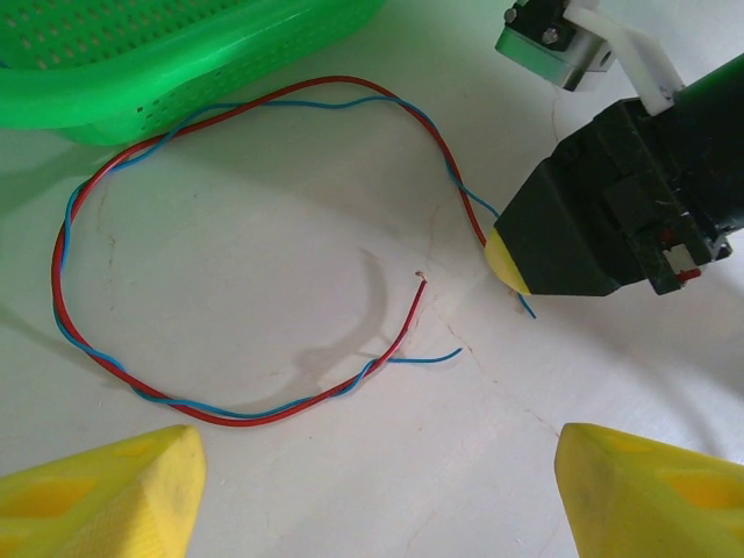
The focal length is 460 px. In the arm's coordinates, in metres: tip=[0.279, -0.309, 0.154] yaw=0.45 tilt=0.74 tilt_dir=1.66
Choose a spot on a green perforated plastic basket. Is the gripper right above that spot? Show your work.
Green perforated plastic basket: pixel (105, 72)
Where the gripper would land: (294, 414)
Gap right in the picture ≈ -0.070 m
Gap up in the picture ≈ 0.101 m
Picture right, in the arm's axes = (cos(yaw), sin(yaw)) = (cos(0.45), sin(0.45)) = (0.900, 0.435)
Picture up, in the arm's axes = (-sin(yaw), cos(yaw)) = (-0.435, 0.900)
Move = gap right × picture right + gap up × picture up = -0.070 × (0.900, 0.435) + 0.101 × (-0.435, 0.900) = (-0.107, 0.060) m
Goal = tip + move = (0.279, -0.309) + (-0.107, 0.060) = (0.172, -0.249) m
Distance to move = √((-0.107)² + 0.060²) = 0.123 m
Lined up (within 0.02 m)? 0.123 ≥ 0.02, so no
